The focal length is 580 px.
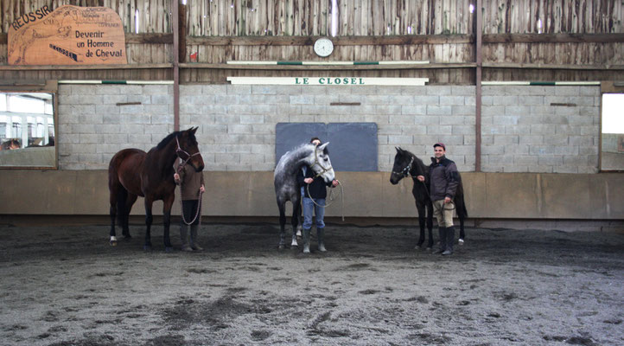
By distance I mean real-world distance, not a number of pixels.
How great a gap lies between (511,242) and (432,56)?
439 cm

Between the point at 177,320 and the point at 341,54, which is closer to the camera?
the point at 177,320

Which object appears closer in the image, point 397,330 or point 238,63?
point 397,330

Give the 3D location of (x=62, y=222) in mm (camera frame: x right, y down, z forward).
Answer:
(-5339, 1064, 12336)

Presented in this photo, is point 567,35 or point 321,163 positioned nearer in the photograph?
point 321,163

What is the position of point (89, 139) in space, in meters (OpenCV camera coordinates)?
(-4.77, -0.71, 12.34)

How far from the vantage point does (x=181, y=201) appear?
8898 mm

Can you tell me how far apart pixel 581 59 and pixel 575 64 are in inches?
7.7

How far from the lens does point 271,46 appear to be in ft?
40.6

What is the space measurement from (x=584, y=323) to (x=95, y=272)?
17.5ft

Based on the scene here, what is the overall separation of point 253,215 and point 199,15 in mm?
4482

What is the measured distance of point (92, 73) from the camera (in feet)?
40.7

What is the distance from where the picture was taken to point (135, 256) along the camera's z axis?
27.2ft

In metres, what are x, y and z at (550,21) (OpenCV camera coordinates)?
(5.03, -3.21, 12.18)

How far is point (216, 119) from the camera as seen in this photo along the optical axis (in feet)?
40.5

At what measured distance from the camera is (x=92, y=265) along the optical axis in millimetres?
7551

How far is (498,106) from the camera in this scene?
39.7 feet

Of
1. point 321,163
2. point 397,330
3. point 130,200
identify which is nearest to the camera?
point 397,330

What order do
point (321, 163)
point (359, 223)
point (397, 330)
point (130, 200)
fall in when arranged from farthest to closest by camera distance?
1. point (359, 223)
2. point (130, 200)
3. point (321, 163)
4. point (397, 330)

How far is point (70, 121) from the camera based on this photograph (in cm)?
1235

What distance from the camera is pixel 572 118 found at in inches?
474

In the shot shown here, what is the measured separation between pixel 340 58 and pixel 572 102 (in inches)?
194

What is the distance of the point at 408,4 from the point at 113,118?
6.76m
